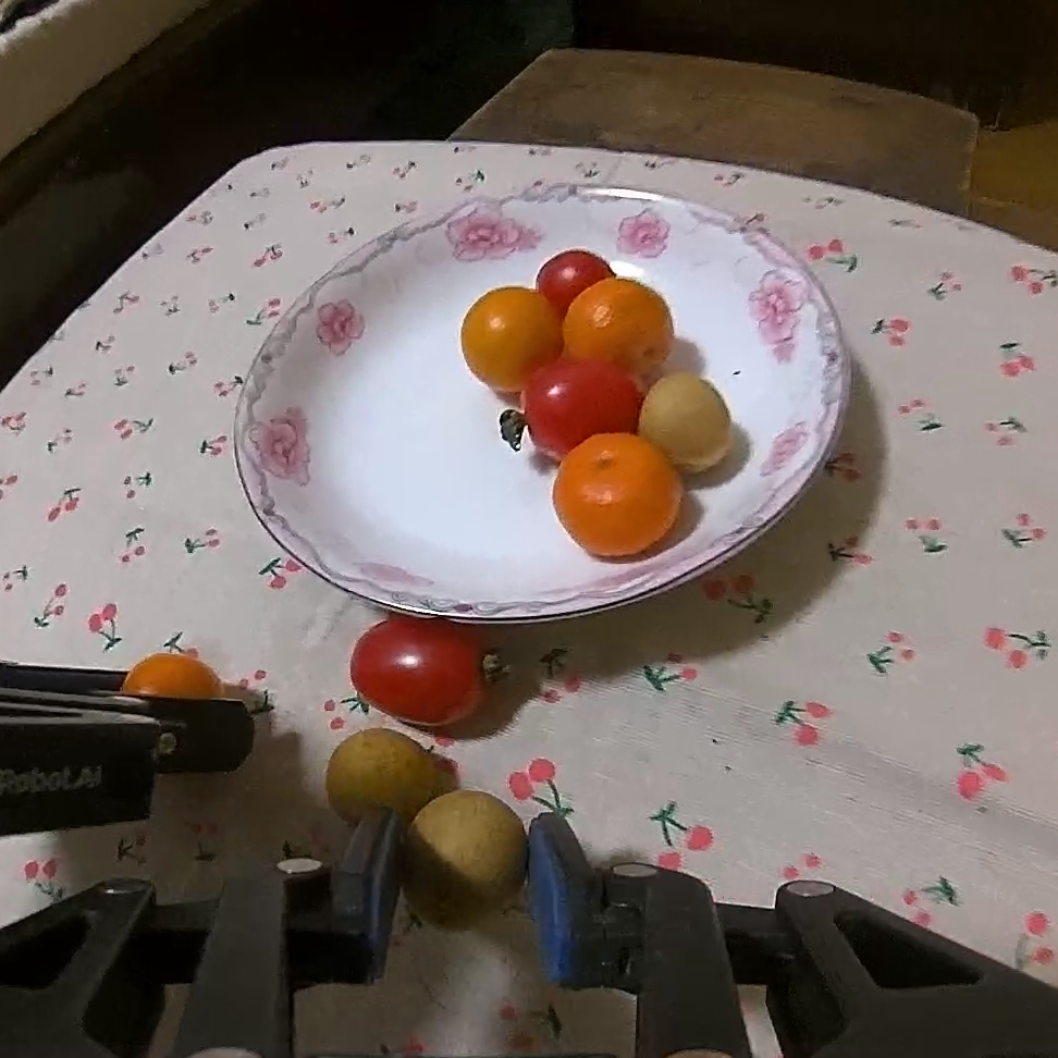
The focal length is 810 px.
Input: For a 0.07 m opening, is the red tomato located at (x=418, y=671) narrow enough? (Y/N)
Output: Y.
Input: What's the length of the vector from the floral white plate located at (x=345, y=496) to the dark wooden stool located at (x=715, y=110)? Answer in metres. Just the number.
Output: 0.313
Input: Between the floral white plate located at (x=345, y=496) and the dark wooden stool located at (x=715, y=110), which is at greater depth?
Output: dark wooden stool
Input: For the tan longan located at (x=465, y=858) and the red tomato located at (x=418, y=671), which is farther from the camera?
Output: red tomato
